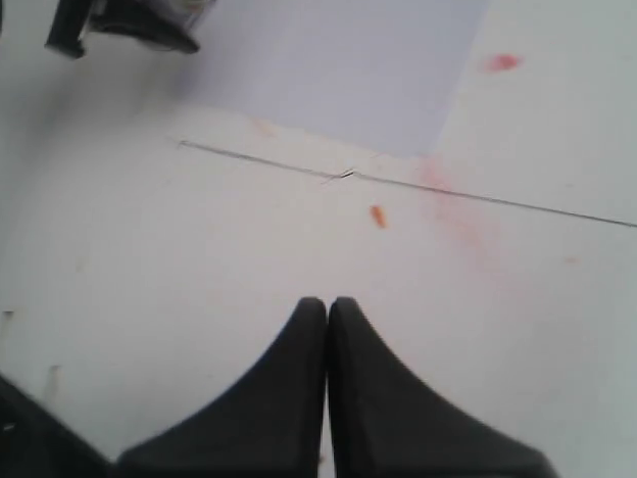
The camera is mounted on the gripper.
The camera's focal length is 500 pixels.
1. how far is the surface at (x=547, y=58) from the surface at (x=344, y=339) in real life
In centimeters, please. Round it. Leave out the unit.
35
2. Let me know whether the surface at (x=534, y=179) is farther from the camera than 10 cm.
Yes.
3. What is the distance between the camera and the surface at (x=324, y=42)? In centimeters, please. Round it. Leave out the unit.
48
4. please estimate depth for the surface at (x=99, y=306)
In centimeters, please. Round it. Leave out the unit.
52
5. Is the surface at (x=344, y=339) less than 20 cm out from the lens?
Yes.
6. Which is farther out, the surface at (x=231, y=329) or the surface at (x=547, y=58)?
surface at (x=231, y=329)
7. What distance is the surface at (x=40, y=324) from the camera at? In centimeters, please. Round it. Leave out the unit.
55
